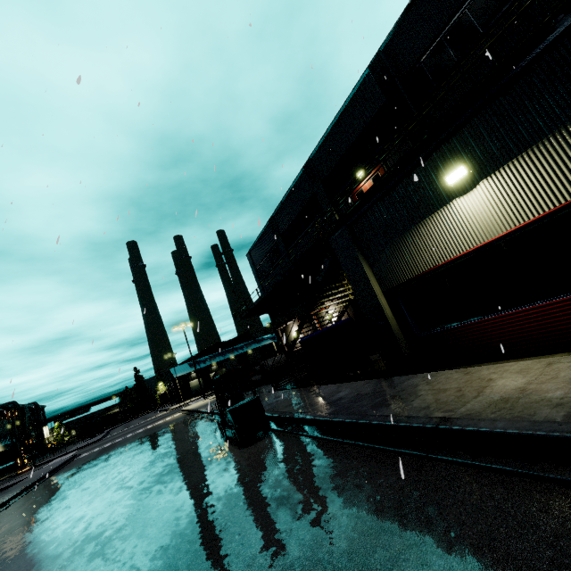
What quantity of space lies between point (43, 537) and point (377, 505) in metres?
9.44

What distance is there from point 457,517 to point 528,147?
20.2 ft

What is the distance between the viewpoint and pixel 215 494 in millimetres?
5852

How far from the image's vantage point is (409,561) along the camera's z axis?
8.50ft

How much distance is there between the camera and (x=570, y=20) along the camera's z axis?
438 cm

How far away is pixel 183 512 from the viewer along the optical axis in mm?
5605

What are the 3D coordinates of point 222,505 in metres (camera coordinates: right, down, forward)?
(-1.15, 4.03, 5.23)

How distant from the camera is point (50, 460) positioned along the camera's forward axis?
139 ft

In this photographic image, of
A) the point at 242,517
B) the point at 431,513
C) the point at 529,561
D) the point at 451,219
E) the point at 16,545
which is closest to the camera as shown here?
the point at 529,561

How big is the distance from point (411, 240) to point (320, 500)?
6.36 meters

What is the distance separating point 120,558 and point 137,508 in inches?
95.4

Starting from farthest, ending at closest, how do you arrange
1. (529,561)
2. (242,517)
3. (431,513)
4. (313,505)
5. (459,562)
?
(242,517) > (313,505) > (431,513) > (459,562) > (529,561)

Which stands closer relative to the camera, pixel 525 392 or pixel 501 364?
pixel 525 392

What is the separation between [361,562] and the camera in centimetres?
279

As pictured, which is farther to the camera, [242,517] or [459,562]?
[242,517]

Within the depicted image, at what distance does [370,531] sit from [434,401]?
2991 millimetres

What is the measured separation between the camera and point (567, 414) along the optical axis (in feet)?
11.0

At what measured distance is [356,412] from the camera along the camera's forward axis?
6609 millimetres

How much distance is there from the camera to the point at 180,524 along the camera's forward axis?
16.9 ft

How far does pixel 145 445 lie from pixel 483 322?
19.5 m

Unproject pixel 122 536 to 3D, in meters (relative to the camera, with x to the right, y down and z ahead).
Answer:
(-3.20, 4.94, 5.61)

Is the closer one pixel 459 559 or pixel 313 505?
pixel 459 559

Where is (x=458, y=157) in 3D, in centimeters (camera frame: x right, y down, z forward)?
(385, -285, 636)
